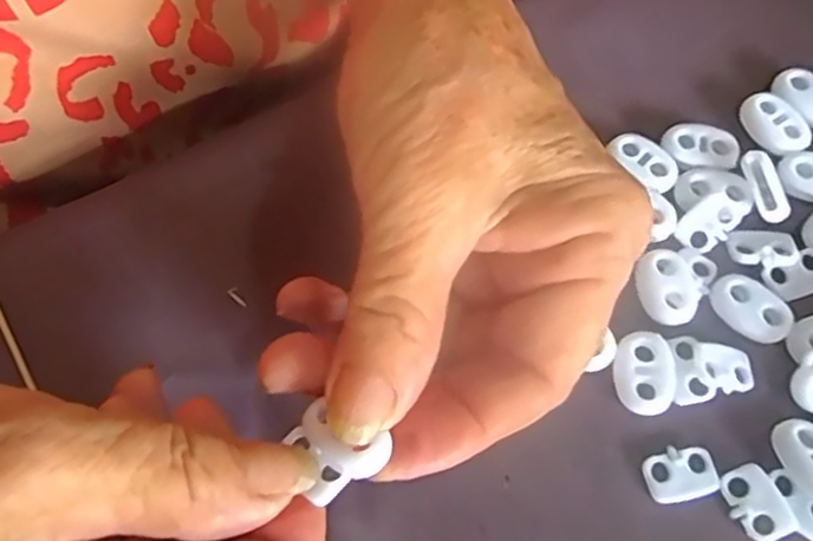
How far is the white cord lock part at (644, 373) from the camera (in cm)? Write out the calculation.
Opposite edges: (644, 331), (644, 416)
Physical size ≈ 2.3 cm
Size in pixels = 416 - 331 = 85 px
Focal length ≈ 710 px
Depth = focal length * physical size / size in pixels = 710 * 2.3 / 85 = 19.2 cm
